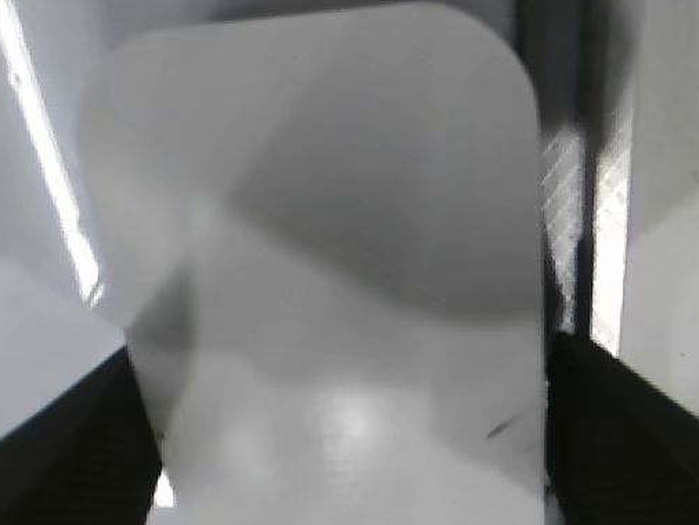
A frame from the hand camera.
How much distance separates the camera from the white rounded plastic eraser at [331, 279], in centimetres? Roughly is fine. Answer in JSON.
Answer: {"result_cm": 9}
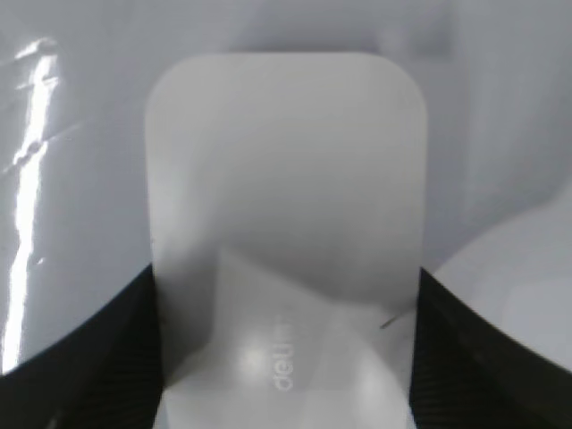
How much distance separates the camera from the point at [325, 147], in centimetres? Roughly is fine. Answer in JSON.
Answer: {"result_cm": 9}
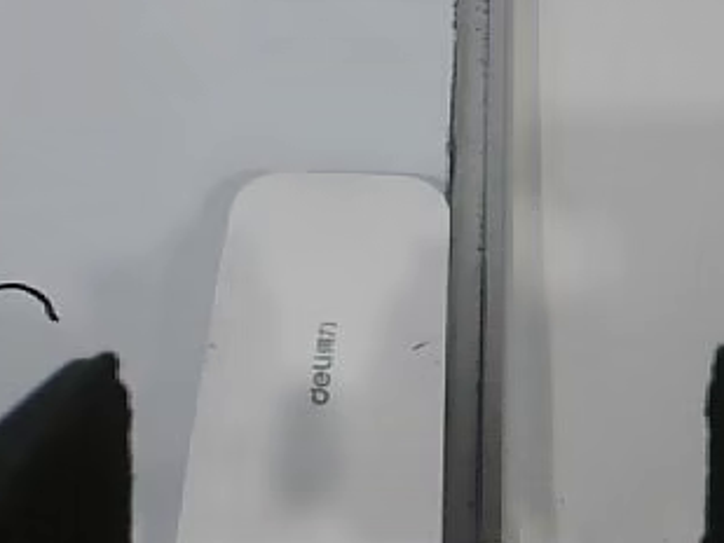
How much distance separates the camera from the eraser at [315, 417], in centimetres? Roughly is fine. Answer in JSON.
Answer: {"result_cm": 29}
